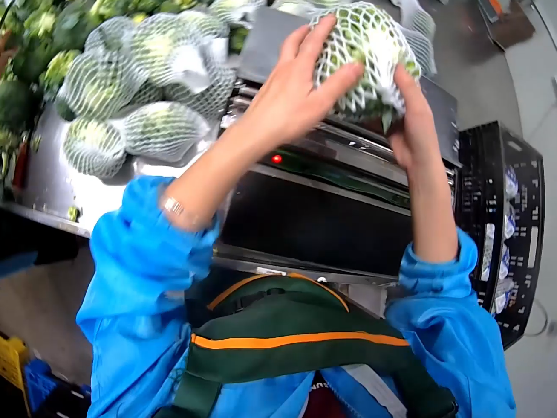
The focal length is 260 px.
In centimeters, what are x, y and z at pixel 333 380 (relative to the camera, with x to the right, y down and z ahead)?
(5.0, 14.4, 18.4)

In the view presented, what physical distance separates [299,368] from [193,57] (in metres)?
0.454

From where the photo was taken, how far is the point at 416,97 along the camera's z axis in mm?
224

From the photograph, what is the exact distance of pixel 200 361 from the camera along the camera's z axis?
191 mm

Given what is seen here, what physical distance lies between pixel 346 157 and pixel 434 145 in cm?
30.3

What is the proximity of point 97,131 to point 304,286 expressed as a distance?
473 mm

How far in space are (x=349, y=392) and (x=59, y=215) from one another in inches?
24.61

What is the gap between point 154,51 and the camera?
1.140 feet

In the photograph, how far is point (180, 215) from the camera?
219mm

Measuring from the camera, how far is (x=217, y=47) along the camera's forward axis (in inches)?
17.04

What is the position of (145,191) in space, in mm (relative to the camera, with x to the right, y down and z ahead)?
(-129, -16, 232)

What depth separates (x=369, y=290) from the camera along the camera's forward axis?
124.5 centimetres

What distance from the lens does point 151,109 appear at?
414 mm

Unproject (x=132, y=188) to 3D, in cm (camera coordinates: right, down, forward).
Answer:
(-13.8, -1.9, 22.1)

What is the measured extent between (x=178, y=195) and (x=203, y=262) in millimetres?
76

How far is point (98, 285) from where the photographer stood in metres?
0.188

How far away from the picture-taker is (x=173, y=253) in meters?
0.199
